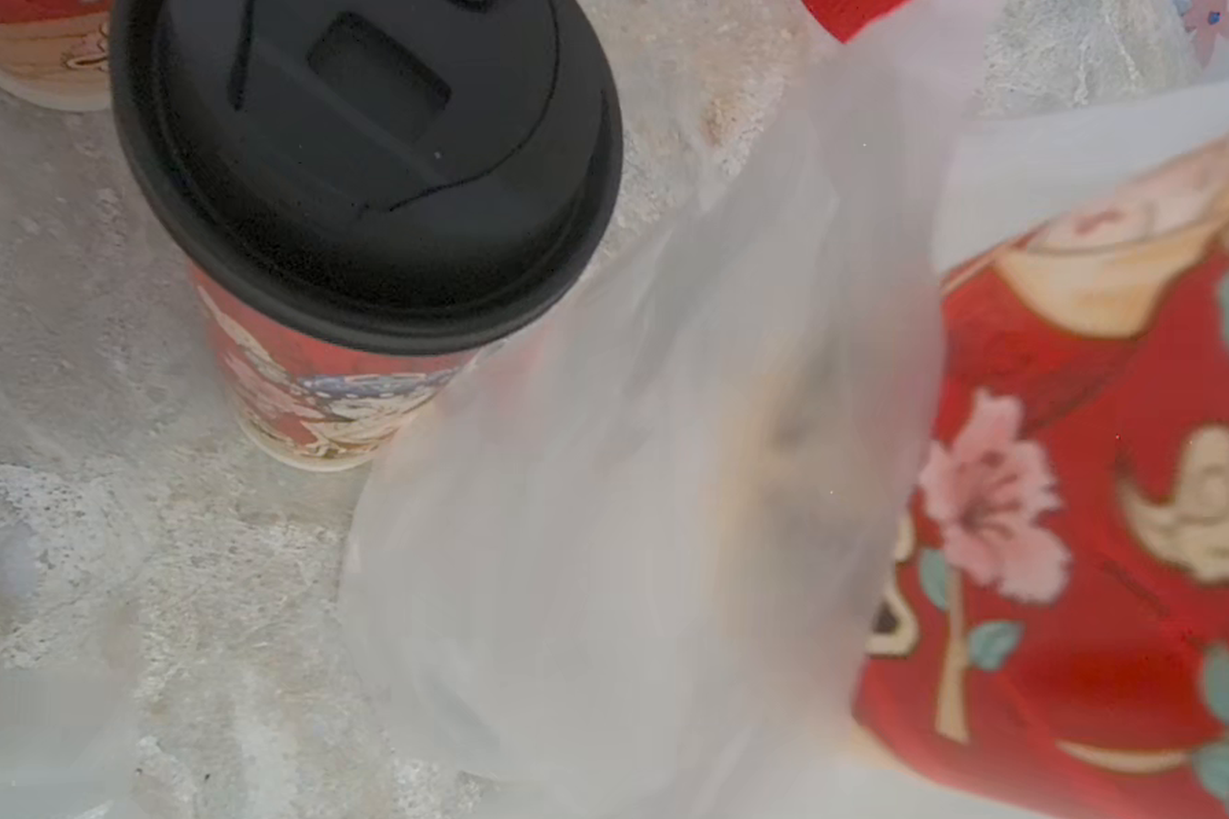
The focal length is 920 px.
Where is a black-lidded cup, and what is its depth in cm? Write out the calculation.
Pixel: (367, 98)
Edge pixels: (162, 221), (595, 34)
Span in pixels = √((595 − 162)² + (221 − 34)²) = 472 px
Physical span ≈ 8.0 cm
Distance = focal length × physical span / span in pixels = 920 × 8.0 / 472 = 15.6 cm
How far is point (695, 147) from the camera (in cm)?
39.2
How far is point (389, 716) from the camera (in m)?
0.30
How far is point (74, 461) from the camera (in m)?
0.28
